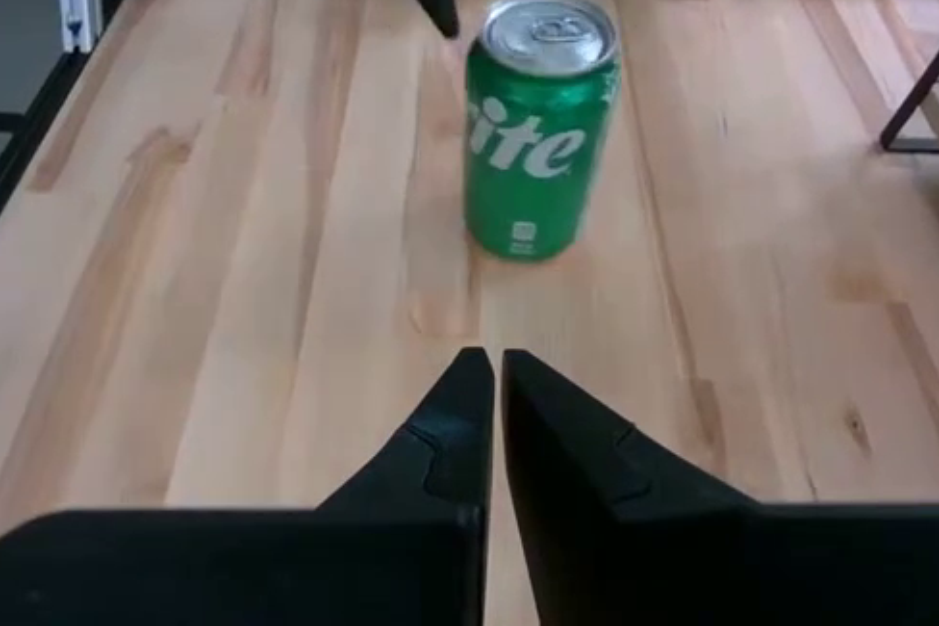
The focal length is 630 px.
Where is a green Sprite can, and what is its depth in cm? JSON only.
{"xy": [543, 54], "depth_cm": 24.0}
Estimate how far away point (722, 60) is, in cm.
42.7
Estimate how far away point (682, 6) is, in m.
0.46
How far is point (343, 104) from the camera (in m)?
0.41
